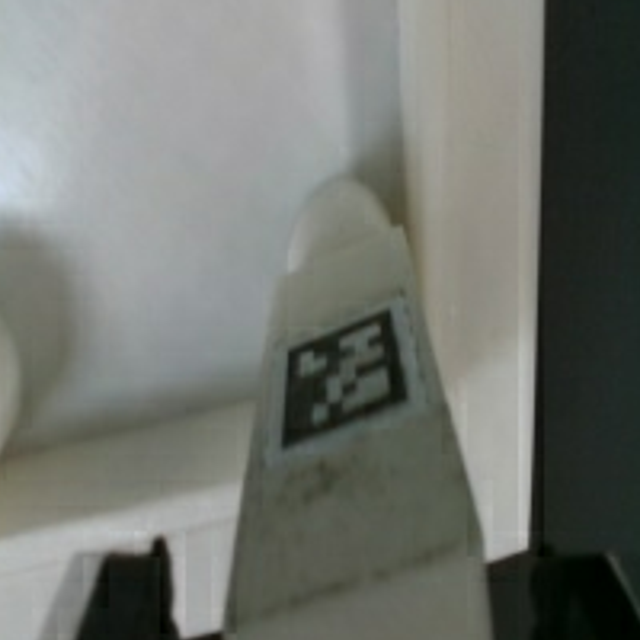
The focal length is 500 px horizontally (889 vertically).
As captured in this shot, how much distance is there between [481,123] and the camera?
115mm

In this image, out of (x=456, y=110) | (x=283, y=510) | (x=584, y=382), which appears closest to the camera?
(x=283, y=510)

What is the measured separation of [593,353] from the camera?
0.16m

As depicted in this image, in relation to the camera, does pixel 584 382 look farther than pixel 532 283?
Yes

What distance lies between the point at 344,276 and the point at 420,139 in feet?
0.09

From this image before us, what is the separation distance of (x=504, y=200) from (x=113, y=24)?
0.10m

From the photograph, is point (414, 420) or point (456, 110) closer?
point (414, 420)

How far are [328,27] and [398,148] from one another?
0.03m

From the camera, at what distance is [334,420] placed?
0.262 feet

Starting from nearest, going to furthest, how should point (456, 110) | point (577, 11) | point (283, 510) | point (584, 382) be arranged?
1. point (283, 510)
2. point (456, 110)
3. point (577, 11)
4. point (584, 382)

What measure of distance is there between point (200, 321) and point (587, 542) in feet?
0.45

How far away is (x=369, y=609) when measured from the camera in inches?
2.37

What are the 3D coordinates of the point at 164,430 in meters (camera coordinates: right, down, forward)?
(-0.047, 0.019, 0.154)

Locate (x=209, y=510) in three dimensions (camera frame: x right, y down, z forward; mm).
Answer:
(-30, 29, 136)

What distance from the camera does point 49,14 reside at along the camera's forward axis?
0.425ft

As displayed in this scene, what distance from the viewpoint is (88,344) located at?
151 millimetres

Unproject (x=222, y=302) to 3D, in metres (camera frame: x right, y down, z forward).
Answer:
(-0.029, -0.003, 0.149)

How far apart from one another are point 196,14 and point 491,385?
0.09 m

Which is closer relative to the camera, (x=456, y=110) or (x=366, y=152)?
(x=456, y=110)

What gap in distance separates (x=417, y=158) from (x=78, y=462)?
0.11 meters

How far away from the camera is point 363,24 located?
132 millimetres

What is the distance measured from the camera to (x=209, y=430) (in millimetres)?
150

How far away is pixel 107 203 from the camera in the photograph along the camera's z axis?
141mm
